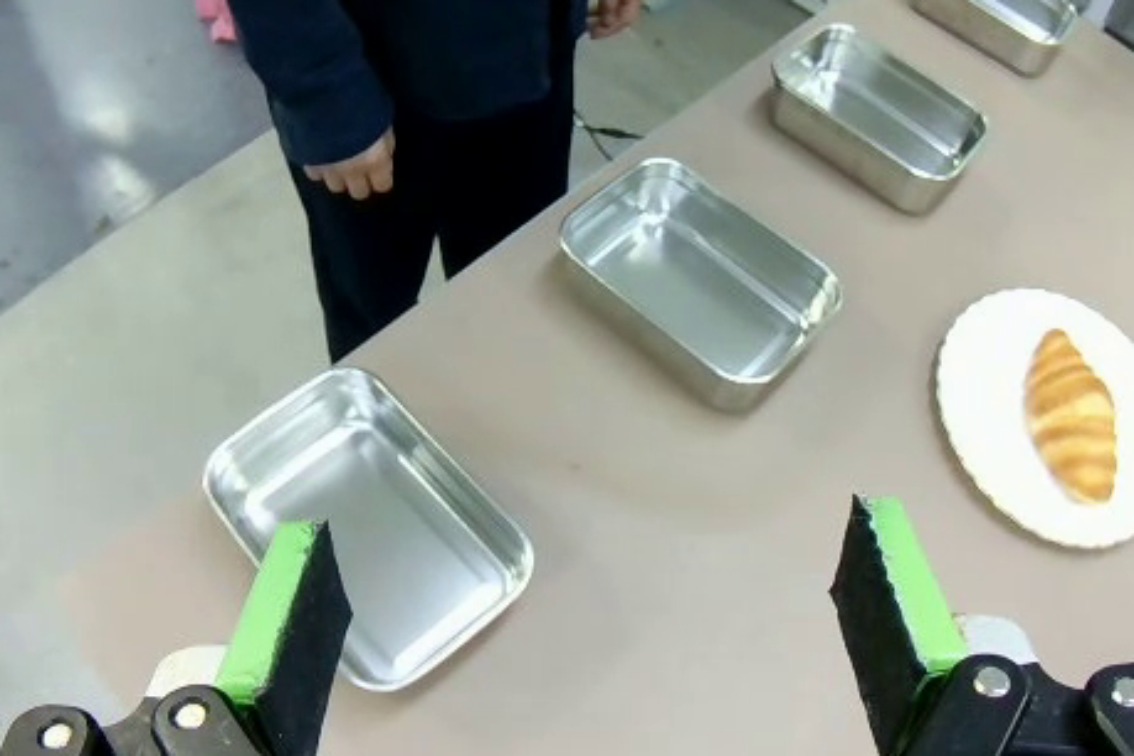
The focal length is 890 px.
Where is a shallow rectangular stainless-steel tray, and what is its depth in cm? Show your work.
Location: (431, 557)
Edges: (275, 407), (465, 641)
Size in pixels = sqrt((465 - 275)^2 + (641 - 407)^2) = 301 px
Actual size ≈ 19.2 cm
Depth = focal length * actual size / size in pixels = 890 * 19.2 / 301 = 56.8 cm
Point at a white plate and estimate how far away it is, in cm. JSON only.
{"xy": [982, 384], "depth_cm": 62.8}
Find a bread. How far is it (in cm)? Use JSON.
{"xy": [1068, 401], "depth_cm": 58.9}
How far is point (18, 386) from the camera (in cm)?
163.0
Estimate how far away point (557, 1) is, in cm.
75.6
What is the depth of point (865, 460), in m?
0.601
